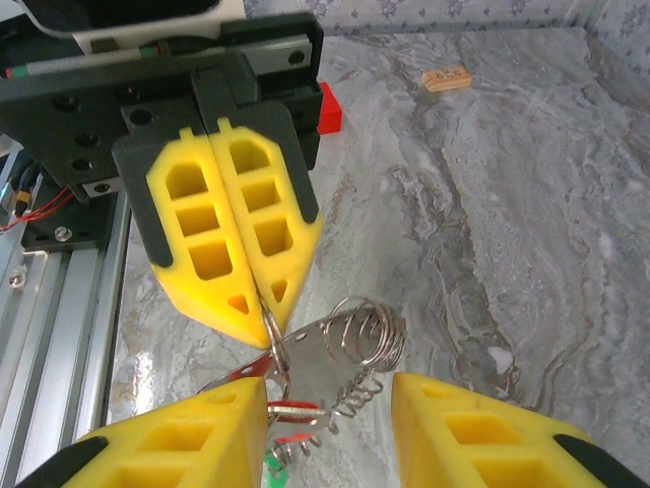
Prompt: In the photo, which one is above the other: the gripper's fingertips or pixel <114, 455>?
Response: the gripper's fingertips

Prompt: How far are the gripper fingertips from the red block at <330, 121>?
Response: 40.2 centimeters

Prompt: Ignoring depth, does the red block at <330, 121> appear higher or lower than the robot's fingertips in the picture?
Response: higher

